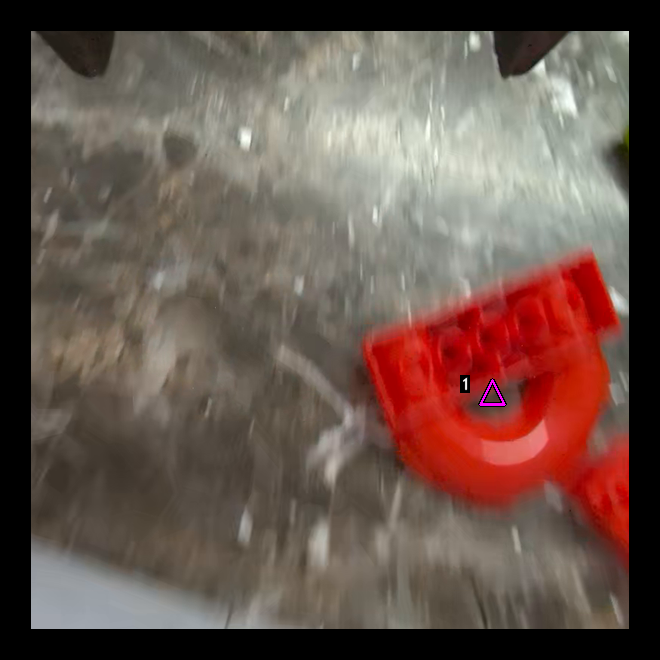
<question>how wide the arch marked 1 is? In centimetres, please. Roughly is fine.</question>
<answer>About 9 centimetres, judging by the image.</answer>
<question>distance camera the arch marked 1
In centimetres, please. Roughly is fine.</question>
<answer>Its depth is about 21 centimetres.</answer>
